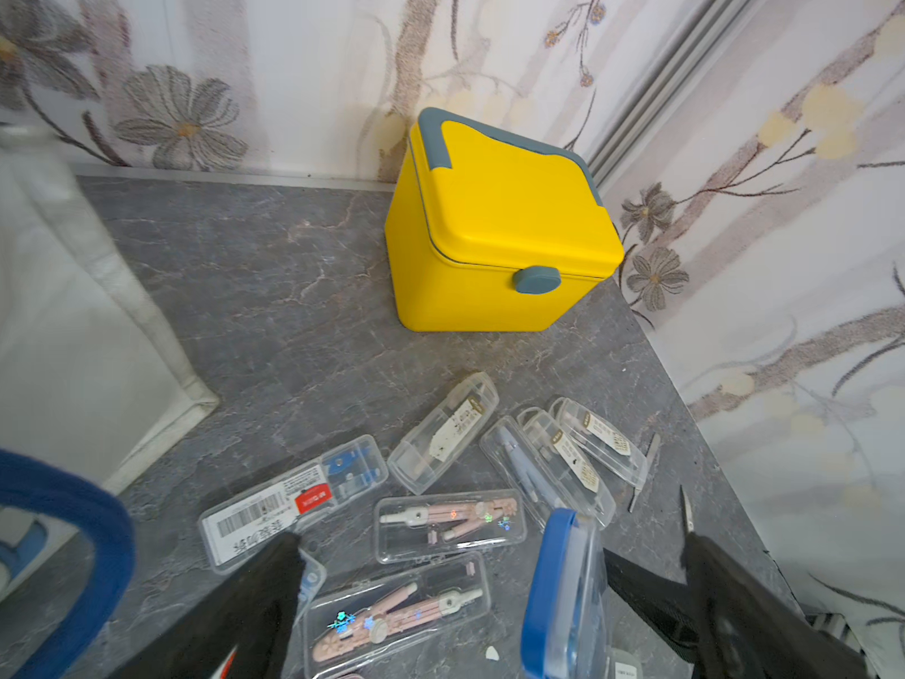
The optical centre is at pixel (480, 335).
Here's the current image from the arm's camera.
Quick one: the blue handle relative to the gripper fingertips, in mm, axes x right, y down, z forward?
[-140, 1, 27]
